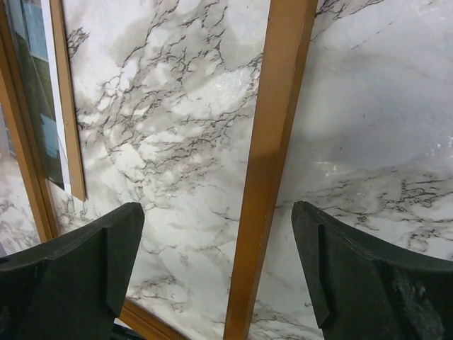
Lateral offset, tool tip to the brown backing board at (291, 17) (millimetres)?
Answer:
39 mm to the right
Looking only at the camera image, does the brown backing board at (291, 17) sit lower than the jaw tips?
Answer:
No
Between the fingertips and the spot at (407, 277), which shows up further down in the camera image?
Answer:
The spot at (407, 277)
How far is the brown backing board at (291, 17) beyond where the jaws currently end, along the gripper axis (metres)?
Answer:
About 0.069 m
